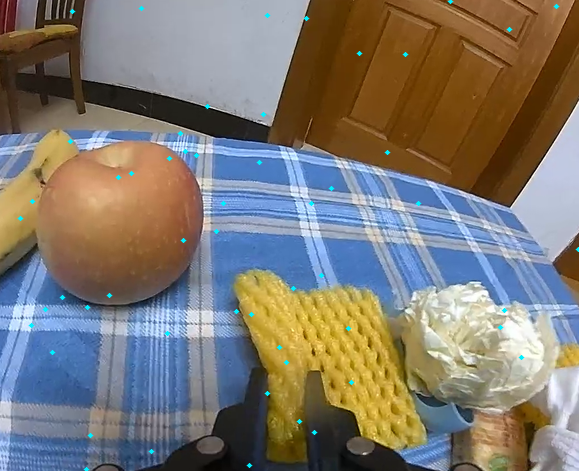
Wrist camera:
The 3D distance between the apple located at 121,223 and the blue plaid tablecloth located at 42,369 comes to 68 millimetres.
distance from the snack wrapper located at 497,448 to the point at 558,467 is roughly 32 millimetres
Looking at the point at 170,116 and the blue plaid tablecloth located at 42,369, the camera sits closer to the blue plaid tablecloth located at 42,369.
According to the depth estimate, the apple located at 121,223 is 105 millimetres from the camera.
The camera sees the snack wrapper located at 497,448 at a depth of 106 millimetres.
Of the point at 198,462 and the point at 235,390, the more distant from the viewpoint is the point at 235,390.
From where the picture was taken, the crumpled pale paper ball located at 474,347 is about 105 millimetres away.
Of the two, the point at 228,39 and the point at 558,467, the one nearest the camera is the point at 558,467.
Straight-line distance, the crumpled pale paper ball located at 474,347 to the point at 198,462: 98 millimetres.
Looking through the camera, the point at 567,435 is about 81 millimetres away.
